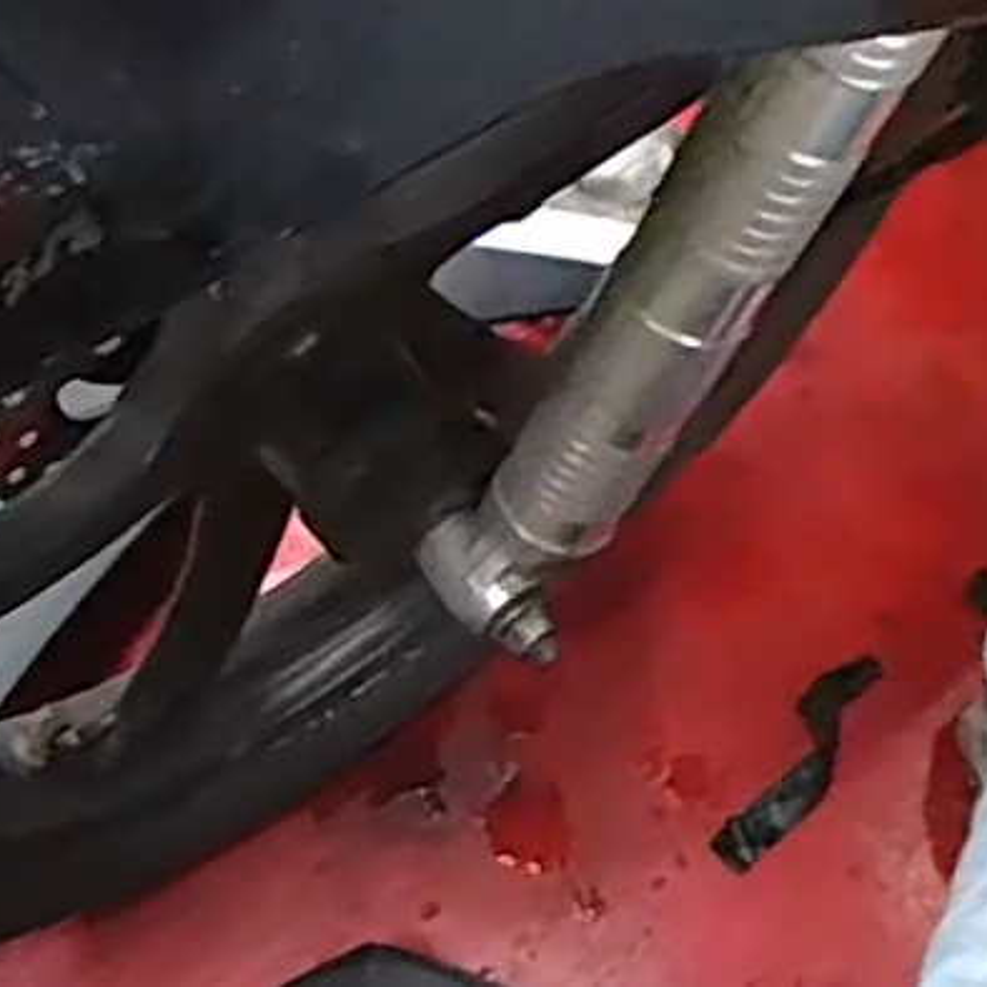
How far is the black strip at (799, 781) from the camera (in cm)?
65.9
